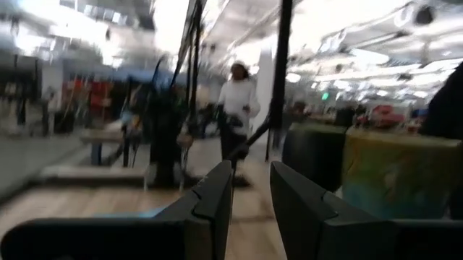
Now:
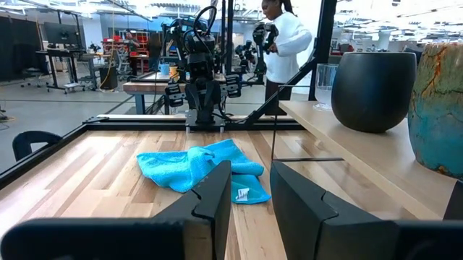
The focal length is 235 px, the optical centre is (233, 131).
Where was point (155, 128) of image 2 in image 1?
[111, 183]
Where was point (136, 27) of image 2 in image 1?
[100, 73]
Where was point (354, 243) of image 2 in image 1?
on the gripper
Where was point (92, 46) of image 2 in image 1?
[49, 91]
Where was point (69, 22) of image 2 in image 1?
[27, 66]
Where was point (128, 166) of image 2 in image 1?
hidden
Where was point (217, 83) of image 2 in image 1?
[178, 142]
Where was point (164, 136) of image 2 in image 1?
[120, 194]
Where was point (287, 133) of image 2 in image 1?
[247, 190]
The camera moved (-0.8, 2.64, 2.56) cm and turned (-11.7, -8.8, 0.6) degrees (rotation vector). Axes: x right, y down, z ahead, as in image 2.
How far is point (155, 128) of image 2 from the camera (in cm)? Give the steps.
Same point in image 1: (111, 183)
Lens distortion: small
With the camera's turn undone = (111, 183) rotated by (11.7, 8.8, -0.6) degrees = (156, 133)
Parallax in y = 133 - 128 = 5 px, too small to triangulate
Estimated depth ≈ 76.2 cm
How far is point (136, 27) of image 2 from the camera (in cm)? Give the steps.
Same point in image 1: (100, 73)
Lens distortion: small
With the camera's turn undone = (100, 73) rotated by (11.7, 8.8, -0.6) degrees = (136, 26)
Parallax in y = 26 - 27 = -1 px, too small to triangulate
Estimated depth ≈ 462.6 cm
